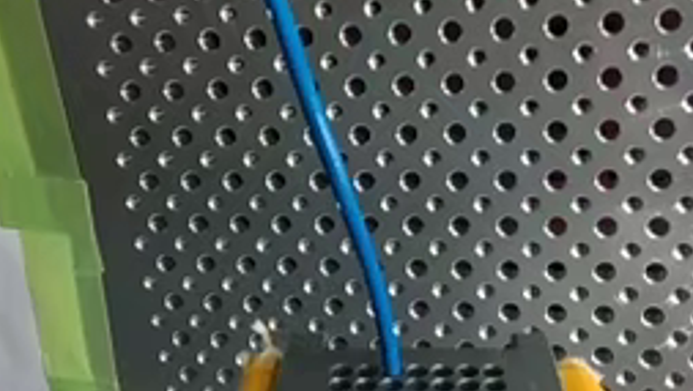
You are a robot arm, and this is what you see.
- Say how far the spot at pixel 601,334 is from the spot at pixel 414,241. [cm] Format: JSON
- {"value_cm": 9.0}
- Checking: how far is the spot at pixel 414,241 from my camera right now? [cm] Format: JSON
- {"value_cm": 35.6}
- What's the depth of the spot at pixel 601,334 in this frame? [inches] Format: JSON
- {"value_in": 13.6}
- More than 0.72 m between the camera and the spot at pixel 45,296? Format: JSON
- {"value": false}
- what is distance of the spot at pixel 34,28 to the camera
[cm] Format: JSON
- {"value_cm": 37.1}
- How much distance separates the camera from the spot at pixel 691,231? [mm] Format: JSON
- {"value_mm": 321}
